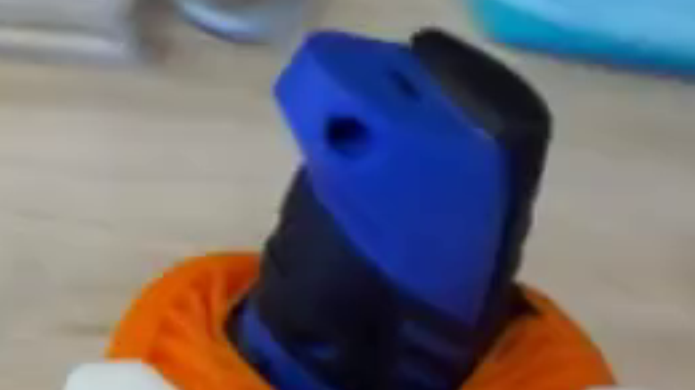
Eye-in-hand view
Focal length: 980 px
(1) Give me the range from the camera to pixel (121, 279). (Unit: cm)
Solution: 49.6
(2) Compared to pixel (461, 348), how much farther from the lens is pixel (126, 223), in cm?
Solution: 34.5
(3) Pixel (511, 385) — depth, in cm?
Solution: 16.2
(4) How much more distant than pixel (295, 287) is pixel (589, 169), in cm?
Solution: 34.7
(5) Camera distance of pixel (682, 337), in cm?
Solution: 46.6
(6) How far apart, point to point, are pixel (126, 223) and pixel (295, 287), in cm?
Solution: 36.0
